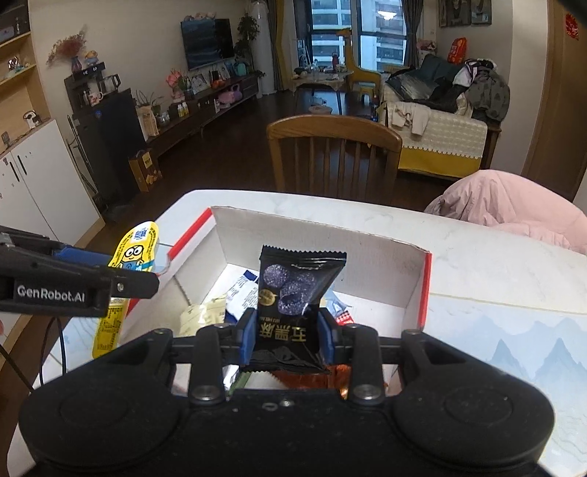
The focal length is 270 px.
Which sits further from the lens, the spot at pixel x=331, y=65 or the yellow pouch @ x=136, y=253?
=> the spot at pixel x=331, y=65
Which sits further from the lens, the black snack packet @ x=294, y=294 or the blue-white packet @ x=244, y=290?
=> the blue-white packet
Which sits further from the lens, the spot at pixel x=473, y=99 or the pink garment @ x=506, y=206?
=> the spot at pixel x=473, y=99
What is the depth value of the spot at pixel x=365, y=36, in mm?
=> 3360 millimetres
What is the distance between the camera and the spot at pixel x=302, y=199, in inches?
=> 20.7 inches
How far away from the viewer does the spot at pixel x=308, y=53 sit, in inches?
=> 150.5 inches
